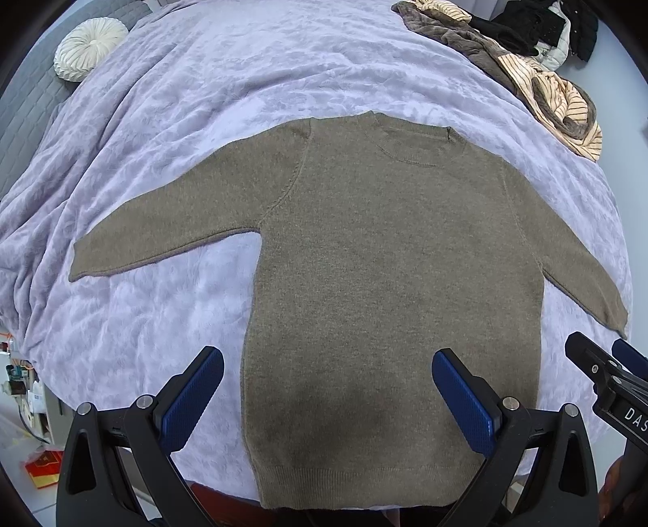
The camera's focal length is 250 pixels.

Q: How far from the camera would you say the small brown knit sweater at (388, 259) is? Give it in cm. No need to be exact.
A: 29 cm
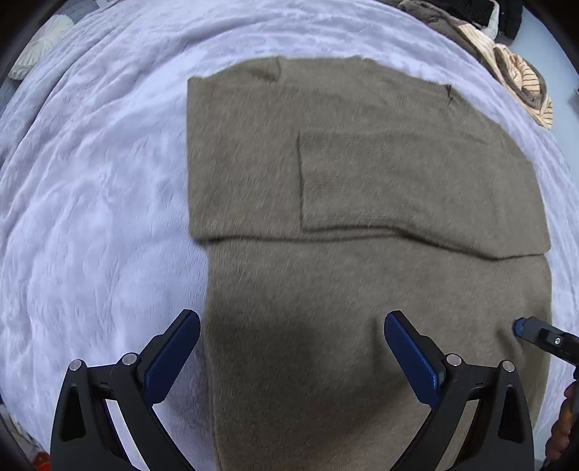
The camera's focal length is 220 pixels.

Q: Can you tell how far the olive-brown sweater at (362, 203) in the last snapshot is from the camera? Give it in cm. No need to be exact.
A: 15 cm
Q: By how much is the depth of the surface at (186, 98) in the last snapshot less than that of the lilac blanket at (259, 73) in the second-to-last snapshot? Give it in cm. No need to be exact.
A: 19 cm
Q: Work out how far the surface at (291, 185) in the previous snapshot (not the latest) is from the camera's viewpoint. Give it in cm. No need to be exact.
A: 31 cm
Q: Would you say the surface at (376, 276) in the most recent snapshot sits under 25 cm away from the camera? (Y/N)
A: Y
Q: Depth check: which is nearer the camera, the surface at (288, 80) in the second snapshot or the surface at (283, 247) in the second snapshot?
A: The surface at (283, 247) in the second snapshot
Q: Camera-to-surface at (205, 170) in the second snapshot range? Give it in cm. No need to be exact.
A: 15 cm
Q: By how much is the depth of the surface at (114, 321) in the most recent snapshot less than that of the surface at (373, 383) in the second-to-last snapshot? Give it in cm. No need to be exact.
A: 12 cm
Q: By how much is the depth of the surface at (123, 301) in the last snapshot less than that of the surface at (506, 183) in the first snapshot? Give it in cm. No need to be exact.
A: 19 cm
